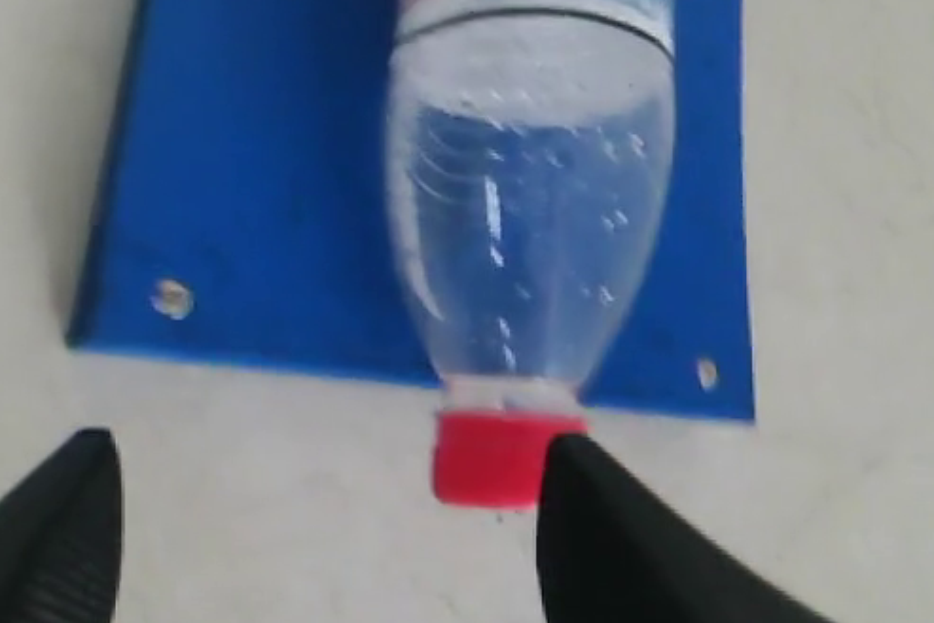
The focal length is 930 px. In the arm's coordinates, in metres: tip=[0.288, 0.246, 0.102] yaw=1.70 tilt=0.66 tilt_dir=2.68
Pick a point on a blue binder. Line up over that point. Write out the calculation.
Blue binder: pixel (241, 192)
Spot straight below the gripper: (149, 454)
Error right in the image ≈ 0.014 m
Error up in the image ≈ 0.061 m
Image right, in the arm's axes = (cos(yaw), sin(yaw)) = (cos(1.70), sin(1.70)) = (-0.129, 0.992)
Image up, in the arm's axes = (-sin(yaw), cos(yaw)) = (-0.992, -0.129)
Move = error right × image right + error up × image up = 0.014 × (-0.129, 0.992) + 0.061 × (-0.992, -0.129) = (-0.062, 0.006) m
New position = tip + move = (0.288, 0.246) + (-0.062, 0.006) = (0.226, 0.252) m
Length of the move = √((-0.062)² + 0.006²) = 0.062 m
Lined up already (within 0.02 m)? 0.062 ≥ 0.02, so no
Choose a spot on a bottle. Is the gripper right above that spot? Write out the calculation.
Bottle: pixel (531, 133)
Spot straight below the gripper: (149, 454)
Error right in the image ≈ 0.059 m
Error up in the image ≈ 0.068 m
Image right, in the arm's axes = (cos(yaw), sin(yaw)) = (cos(1.70), sin(1.70)) = (-0.129, 0.992)
Image up, in the arm's axes = (-sin(yaw), cos(yaw)) = (-0.992, -0.129)
Move = error right × image right + error up × image up = 0.059 × (-0.129, 0.992) + 0.068 × (-0.992, -0.129) = (-0.075, 0.050) m
New position = tip + move = (0.288, 0.246) + (-0.075, 0.050) = (0.213, 0.296) m
Length of the move = √((-0.075)² + 0.050²) = 0.090 m
Lined up (within 0.02 m)? 0.090 ≥ 0.02, so no
